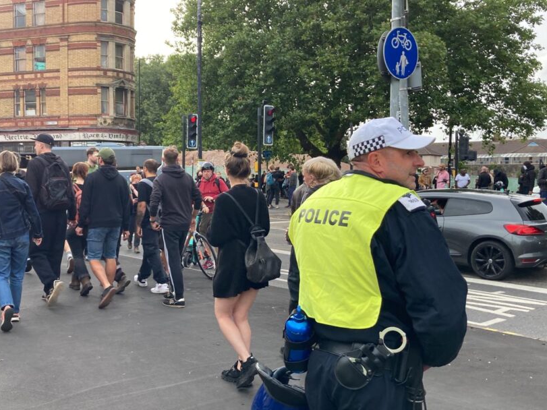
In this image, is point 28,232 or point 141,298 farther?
point 141,298

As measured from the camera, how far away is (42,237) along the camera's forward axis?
7.13m

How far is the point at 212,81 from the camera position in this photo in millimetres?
28618

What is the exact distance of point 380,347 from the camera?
7.13 feet

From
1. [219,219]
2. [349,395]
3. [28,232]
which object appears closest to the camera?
[349,395]

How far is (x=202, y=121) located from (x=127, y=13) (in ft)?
55.1

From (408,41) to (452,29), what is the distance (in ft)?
59.6

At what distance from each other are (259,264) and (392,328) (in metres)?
2.57

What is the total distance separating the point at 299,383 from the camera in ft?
8.88

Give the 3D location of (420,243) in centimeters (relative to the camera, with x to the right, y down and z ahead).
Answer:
(49, 13, 215)

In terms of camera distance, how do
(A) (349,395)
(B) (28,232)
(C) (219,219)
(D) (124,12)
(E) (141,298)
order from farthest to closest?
(D) (124,12), (E) (141,298), (B) (28,232), (C) (219,219), (A) (349,395)

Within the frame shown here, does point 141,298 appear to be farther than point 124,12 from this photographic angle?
No

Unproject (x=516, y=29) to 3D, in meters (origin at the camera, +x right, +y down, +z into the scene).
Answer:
(10.59, -7.65, 28.40)

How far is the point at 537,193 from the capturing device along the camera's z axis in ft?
78.6

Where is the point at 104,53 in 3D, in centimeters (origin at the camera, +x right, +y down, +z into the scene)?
(-1086, -972, 4055)

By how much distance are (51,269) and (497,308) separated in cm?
545

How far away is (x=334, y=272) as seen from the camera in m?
2.30

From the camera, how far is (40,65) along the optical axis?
40.8m

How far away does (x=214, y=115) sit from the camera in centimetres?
2856

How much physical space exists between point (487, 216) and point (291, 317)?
8658mm

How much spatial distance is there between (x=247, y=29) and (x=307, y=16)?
8.24 feet

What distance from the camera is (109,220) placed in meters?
7.35

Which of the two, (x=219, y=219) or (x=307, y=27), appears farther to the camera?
(x=307, y=27)
